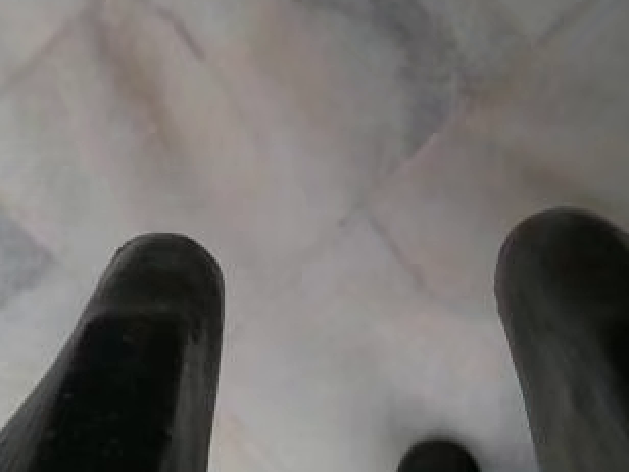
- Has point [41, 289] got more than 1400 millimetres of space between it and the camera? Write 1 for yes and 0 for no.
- 0
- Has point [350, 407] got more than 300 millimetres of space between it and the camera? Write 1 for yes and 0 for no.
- 1
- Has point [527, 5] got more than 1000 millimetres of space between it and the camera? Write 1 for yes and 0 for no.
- 0
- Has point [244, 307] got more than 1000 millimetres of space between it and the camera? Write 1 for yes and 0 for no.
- 0
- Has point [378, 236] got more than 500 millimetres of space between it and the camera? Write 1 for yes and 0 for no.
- 1
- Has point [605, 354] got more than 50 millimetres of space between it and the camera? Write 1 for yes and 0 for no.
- 1
